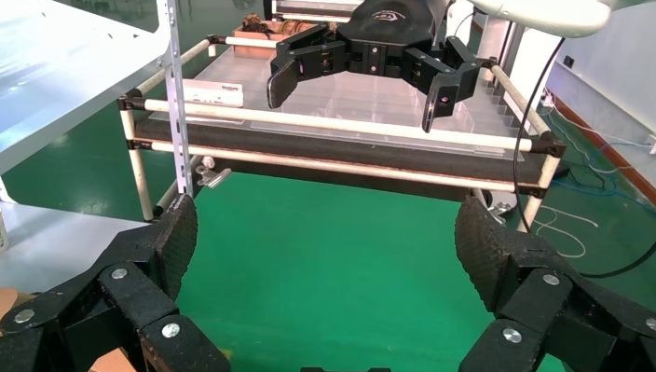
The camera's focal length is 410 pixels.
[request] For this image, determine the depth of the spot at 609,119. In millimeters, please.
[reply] The depth is 2953 millimeters.
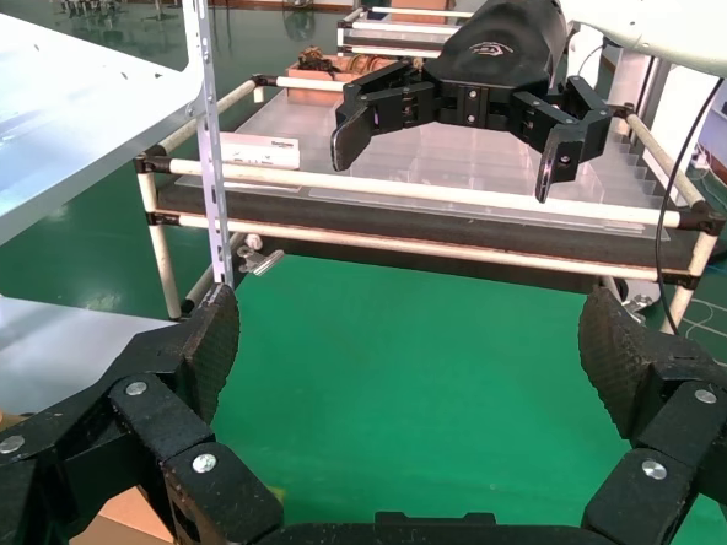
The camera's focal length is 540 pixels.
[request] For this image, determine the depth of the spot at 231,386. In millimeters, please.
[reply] The depth is 637 millimeters.
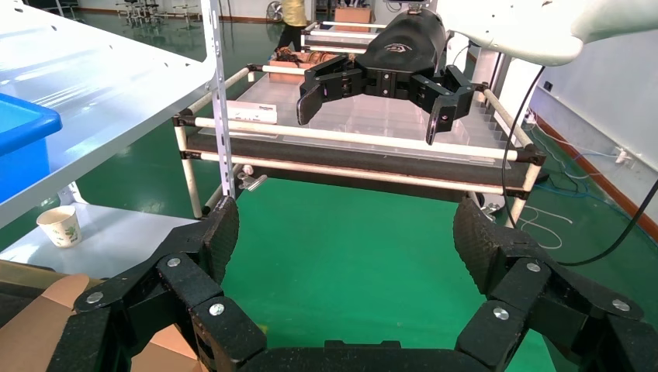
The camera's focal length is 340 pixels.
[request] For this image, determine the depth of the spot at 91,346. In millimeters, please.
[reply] The depth is 77 millimeters.
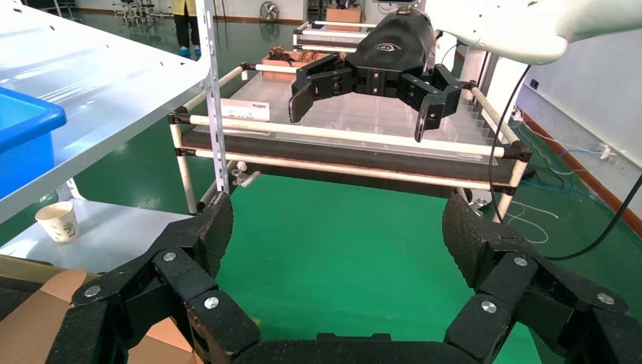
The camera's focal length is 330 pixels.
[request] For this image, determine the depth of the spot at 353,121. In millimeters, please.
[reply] The depth is 1195 millimeters.
